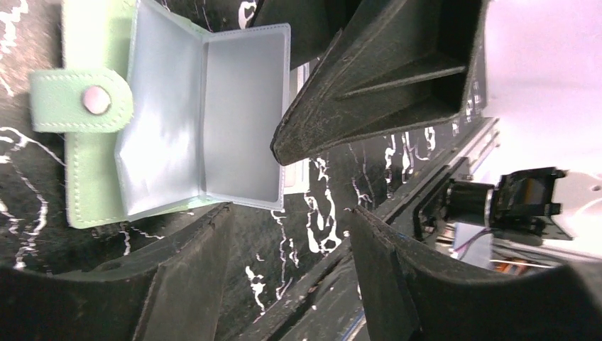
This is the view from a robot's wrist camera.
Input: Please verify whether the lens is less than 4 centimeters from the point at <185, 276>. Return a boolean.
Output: False
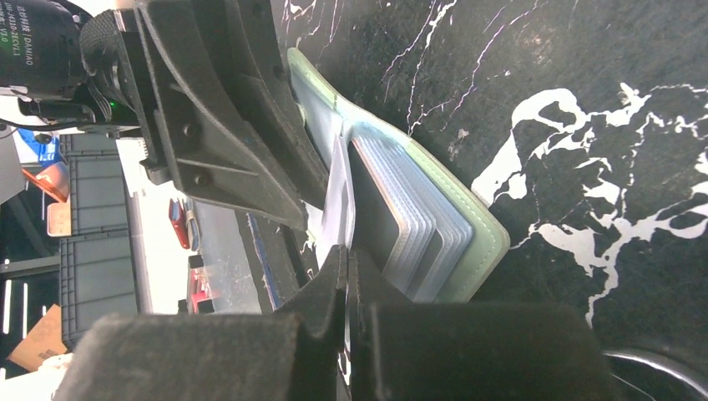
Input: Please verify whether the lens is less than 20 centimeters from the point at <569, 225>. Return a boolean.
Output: True
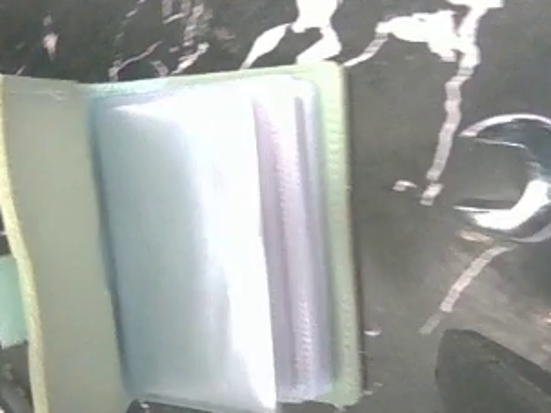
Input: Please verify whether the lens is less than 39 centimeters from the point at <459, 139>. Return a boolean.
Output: True
